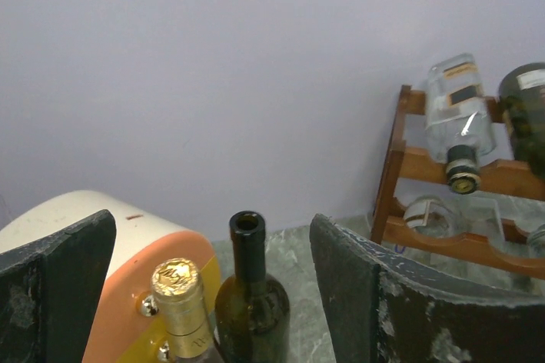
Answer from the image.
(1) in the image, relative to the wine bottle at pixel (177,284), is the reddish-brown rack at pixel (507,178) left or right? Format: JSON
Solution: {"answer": "right"}
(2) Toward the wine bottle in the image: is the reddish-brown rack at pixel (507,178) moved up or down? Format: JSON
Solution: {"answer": "down"}
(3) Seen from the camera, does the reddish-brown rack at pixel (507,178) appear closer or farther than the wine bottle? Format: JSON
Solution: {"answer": "farther"}
